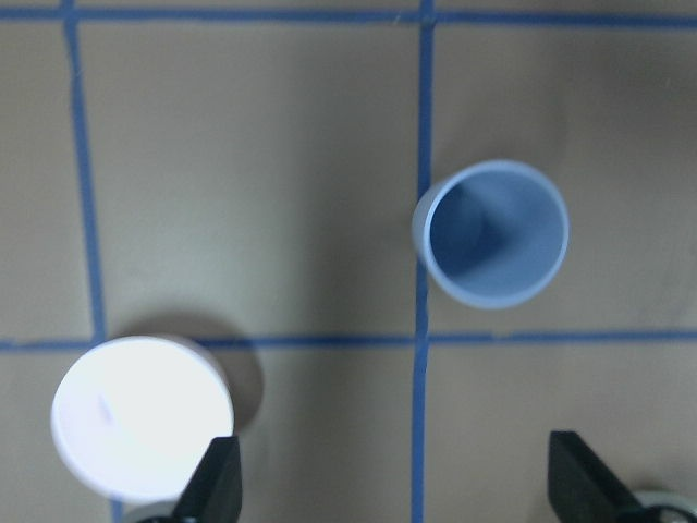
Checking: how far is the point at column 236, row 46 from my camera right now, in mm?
351
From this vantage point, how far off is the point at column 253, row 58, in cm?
35.3
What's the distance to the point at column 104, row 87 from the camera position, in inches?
13.9
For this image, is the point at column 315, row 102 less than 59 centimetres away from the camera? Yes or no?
yes
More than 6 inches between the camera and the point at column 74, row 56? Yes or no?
yes
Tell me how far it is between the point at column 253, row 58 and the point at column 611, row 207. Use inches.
11.2
